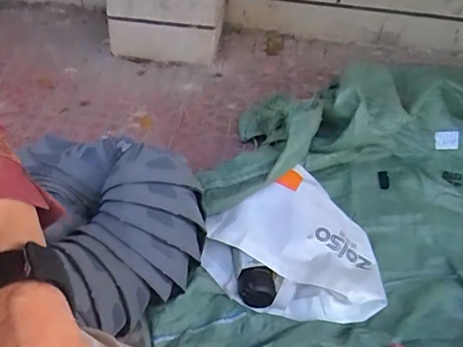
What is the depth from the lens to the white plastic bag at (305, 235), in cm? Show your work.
Edge pixels: (241, 200), (356, 323)
Actual span across the line of sight ≈ 29.1 cm
Span in the image = √((356 − 241)² + (323 − 200)²) = 168 px
Focal length ≈ 470 px
Depth = focal length × actual span ÷ span in the image = 470 × 29.1 ÷ 168 = 81.4 cm
